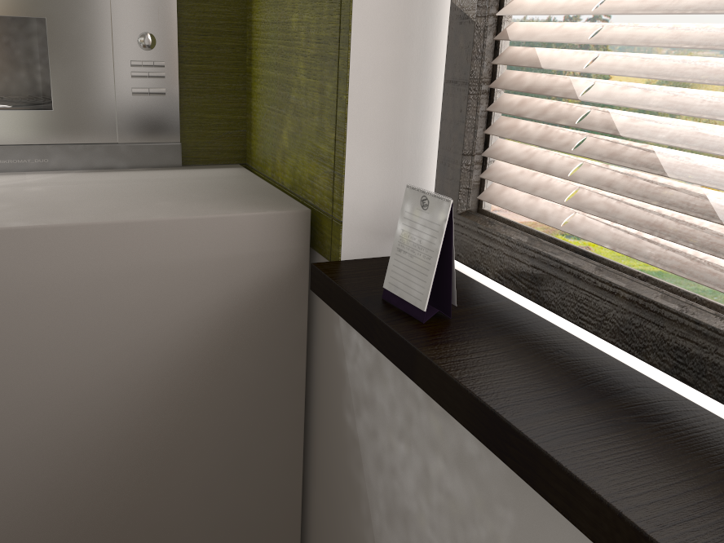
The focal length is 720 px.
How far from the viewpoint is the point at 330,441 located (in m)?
1.36

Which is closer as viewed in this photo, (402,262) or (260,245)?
(402,262)

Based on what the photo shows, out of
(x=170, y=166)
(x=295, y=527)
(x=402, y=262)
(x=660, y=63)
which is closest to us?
(x=660, y=63)

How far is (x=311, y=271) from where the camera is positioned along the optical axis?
1.22 meters

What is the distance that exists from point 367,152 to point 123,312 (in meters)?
0.49

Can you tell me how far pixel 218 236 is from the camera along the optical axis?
123cm

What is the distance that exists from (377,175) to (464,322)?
0.34 metres

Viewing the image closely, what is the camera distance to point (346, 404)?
127 centimetres

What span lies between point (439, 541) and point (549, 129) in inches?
23.7

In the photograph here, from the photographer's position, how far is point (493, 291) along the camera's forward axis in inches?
44.5

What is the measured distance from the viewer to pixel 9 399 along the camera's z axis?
3.82 feet

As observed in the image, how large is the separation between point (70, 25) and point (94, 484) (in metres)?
0.89

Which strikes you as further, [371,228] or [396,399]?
[371,228]

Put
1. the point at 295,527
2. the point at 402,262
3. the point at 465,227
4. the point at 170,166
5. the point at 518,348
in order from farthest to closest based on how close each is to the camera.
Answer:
the point at 170,166 → the point at 295,527 → the point at 465,227 → the point at 402,262 → the point at 518,348

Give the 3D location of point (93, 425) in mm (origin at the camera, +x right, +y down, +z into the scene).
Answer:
(-465, 266, 1240)

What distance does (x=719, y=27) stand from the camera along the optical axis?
78 centimetres

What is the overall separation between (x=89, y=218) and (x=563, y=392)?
78cm

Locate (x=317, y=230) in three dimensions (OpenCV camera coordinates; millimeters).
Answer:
(-81, -75, 1317)

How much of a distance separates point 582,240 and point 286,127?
332 inches

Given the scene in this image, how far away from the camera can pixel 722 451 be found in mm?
715

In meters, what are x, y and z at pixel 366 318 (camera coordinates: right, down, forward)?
(0.01, 0.07, 1.03)

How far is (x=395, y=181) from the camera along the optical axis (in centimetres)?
124

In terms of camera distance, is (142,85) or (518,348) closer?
(518,348)
